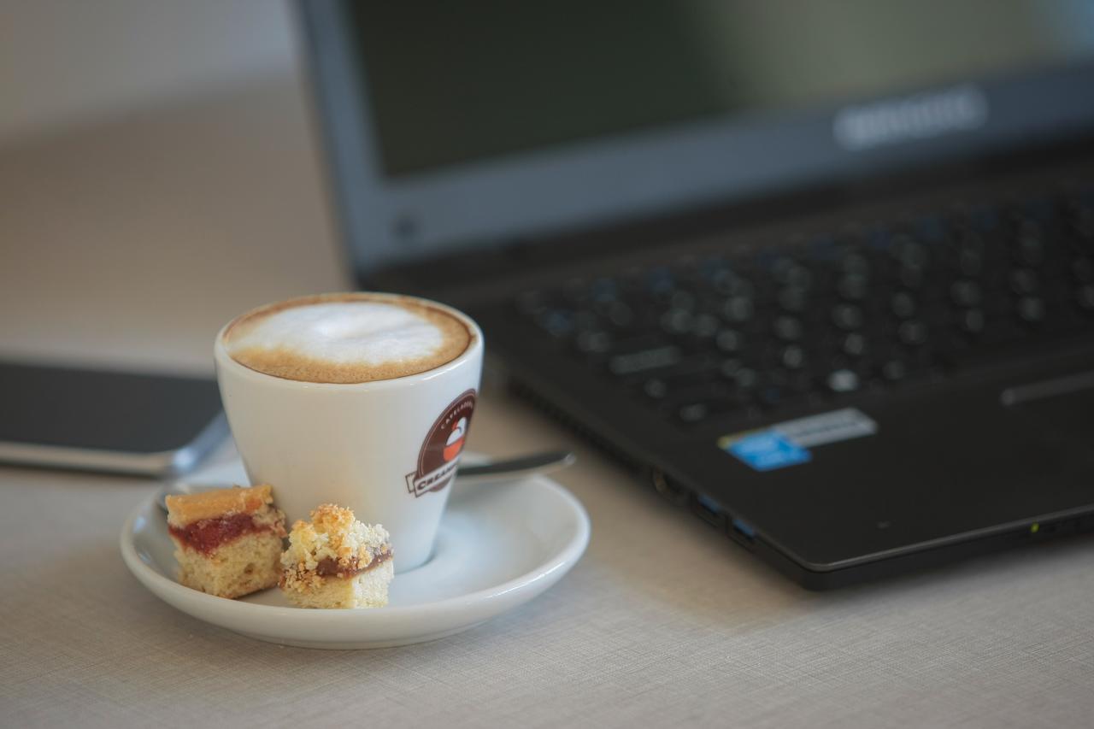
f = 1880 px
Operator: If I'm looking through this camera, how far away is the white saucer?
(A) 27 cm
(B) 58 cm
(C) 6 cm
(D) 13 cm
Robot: B
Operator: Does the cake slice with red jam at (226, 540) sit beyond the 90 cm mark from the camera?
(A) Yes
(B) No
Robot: B
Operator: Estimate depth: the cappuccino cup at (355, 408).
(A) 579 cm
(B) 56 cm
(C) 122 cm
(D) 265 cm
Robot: B
